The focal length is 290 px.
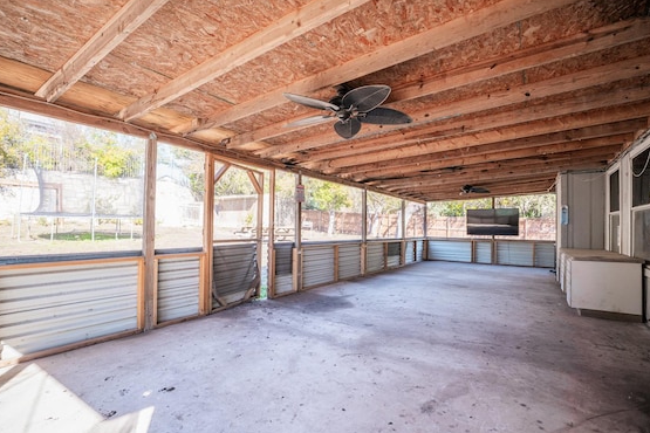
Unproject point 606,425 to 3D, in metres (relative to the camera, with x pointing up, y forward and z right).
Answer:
(-1.35, 1.75, 1.82)

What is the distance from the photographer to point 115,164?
358 cm

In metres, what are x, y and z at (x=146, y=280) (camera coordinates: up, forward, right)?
(-0.80, 3.68, -2.21)

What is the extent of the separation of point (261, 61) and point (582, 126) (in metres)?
3.85

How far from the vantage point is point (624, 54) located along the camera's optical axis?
221 centimetres

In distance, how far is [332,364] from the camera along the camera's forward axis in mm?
2650

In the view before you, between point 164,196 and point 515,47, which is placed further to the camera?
point 164,196

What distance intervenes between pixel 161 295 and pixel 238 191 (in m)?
2.07

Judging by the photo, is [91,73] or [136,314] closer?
[91,73]

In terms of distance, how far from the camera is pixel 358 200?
1362cm

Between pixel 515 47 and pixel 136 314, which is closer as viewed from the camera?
pixel 515 47

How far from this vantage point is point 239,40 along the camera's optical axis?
2.22m

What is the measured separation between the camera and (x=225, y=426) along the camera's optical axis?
1857 mm

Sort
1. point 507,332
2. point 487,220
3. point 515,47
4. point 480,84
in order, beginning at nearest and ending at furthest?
1. point 515,47
2. point 480,84
3. point 507,332
4. point 487,220

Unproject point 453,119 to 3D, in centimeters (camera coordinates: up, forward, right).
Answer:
(122, 358, 164)

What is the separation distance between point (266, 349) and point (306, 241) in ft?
10.3

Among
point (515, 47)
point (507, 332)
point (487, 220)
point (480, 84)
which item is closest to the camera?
point (515, 47)

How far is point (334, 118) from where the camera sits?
2952 millimetres

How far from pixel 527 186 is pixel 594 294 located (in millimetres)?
5637

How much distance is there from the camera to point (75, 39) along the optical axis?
229 cm

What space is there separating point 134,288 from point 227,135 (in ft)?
7.91

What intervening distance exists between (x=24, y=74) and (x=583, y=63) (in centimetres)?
496

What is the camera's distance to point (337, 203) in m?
14.2
